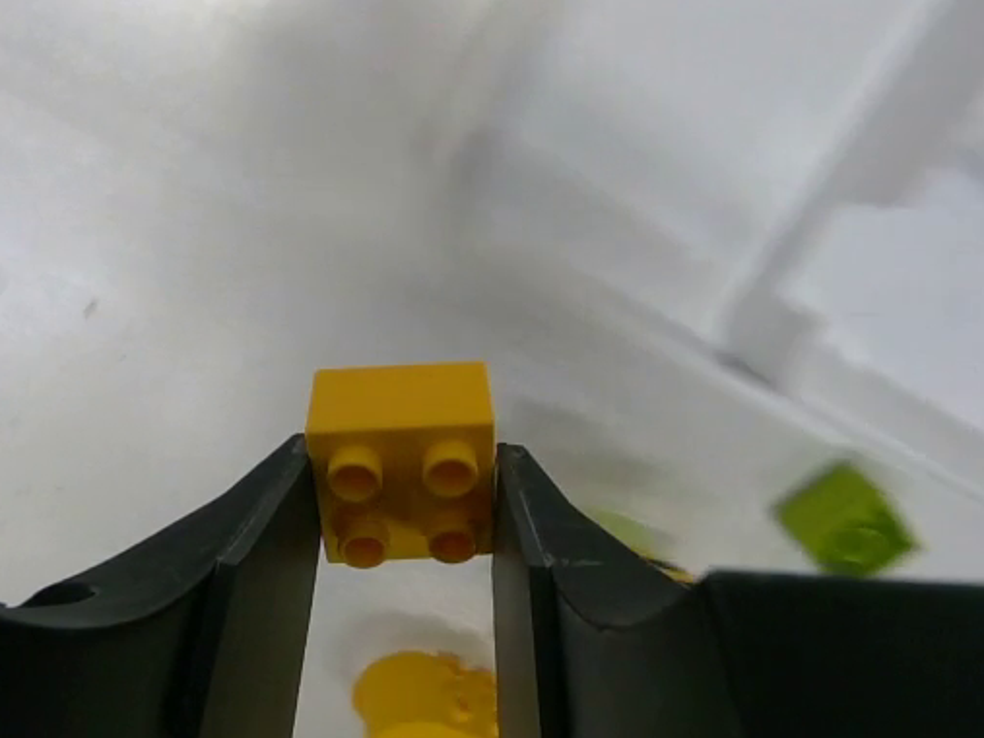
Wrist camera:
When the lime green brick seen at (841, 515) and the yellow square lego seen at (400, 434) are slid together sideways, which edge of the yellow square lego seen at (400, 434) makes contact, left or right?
right
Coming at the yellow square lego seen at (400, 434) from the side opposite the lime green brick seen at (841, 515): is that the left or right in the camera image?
left
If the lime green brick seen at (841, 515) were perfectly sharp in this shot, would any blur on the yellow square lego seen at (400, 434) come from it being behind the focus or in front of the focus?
in front of the focus
